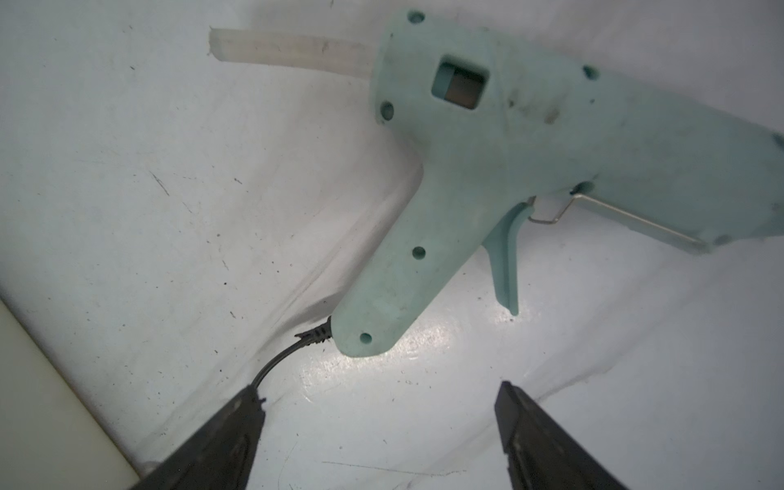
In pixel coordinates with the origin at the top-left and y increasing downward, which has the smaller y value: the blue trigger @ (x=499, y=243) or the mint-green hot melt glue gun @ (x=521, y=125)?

the mint-green hot melt glue gun

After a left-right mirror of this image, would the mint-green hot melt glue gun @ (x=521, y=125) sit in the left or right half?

left

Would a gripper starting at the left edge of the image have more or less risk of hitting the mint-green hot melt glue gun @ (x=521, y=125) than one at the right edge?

less

